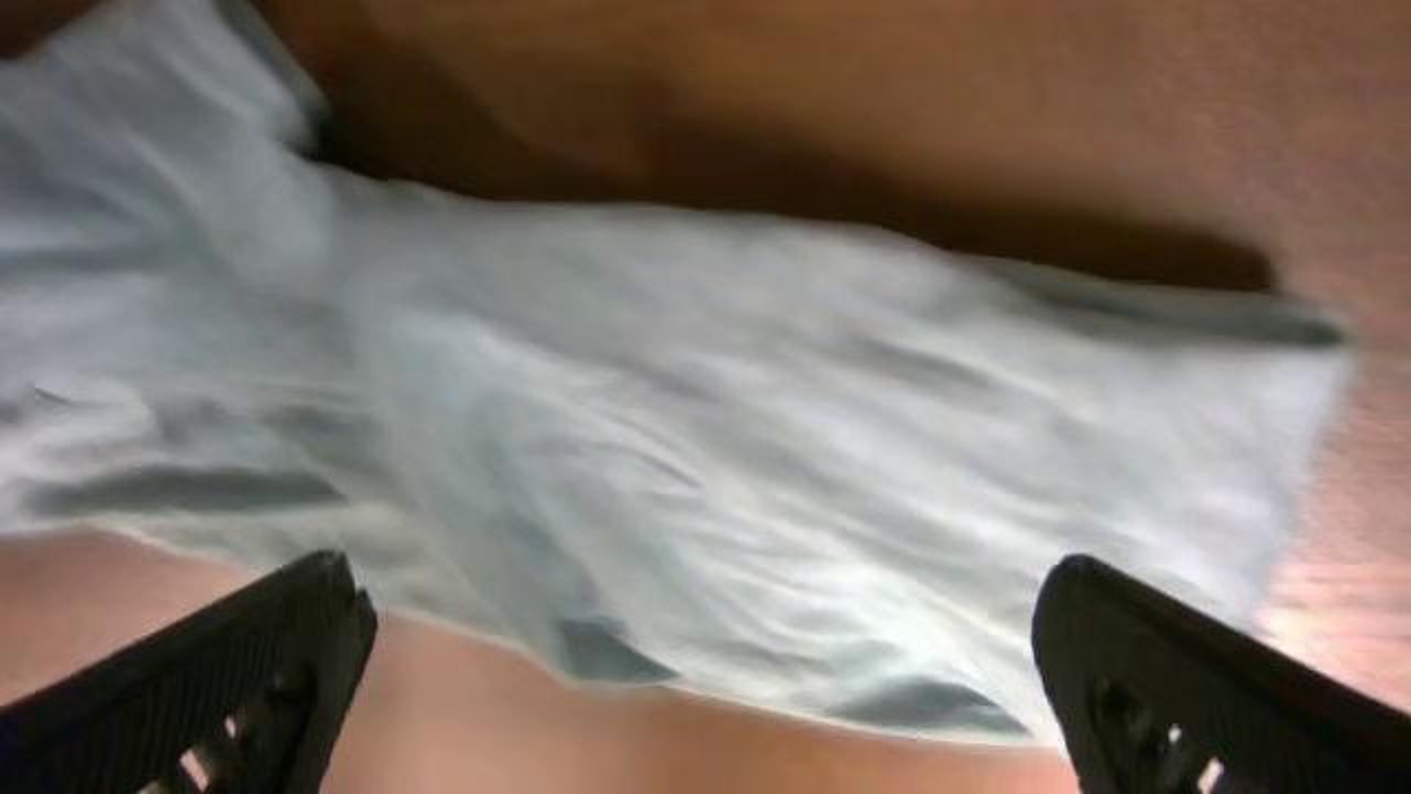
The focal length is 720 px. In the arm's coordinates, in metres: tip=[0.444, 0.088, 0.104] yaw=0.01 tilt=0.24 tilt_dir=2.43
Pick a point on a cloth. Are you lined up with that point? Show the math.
Cloth: pixel (713, 451)
Going straight down, the gripper lands at: (758, 460)
Gap right in the image ≈ -0.011 m
Gap up in the image ≈ 0.002 m
Image right, in the arm's axes = (cos(yaw), sin(yaw)) = (cos(0.01), sin(0.01)) = (1.000, 0.010)
Image up, in the arm's axes = (-sin(yaw), cos(yaw)) = (-0.010, 1.000)
Move = gap right × image right + gap up × image up = -0.011 × (1.000, 0.010) + 0.002 × (-0.010, 1.000) = (-0.011, 0.002) m
Target = tip + move = (0.444, 0.088) + (-0.011, 0.002) = (0.433, 0.090) m
Distance to move = √((-0.011)² + 0.002²) = 0.011 m
Lined up (within 0.02 m)? 0.011 < 0.02, so yes
